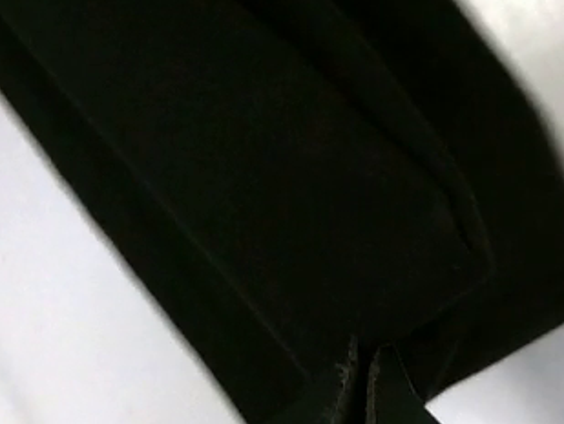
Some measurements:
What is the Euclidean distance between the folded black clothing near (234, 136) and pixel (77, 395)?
approx. 18.7 centimetres
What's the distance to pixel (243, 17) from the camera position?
approx. 22.6 centimetres
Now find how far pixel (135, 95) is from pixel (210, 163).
approx. 3.6 centimetres
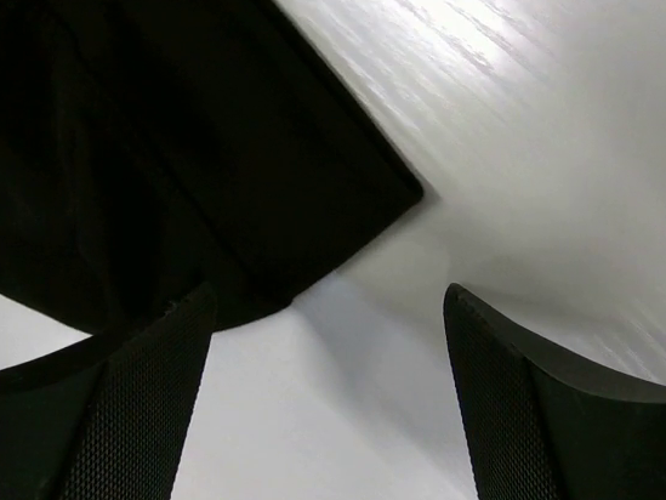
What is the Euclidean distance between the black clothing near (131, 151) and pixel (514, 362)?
approx. 16.0 centimetres
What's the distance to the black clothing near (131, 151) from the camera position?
approx. 18.5 centimetres
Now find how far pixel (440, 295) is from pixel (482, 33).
approx. 7.8 centimetres
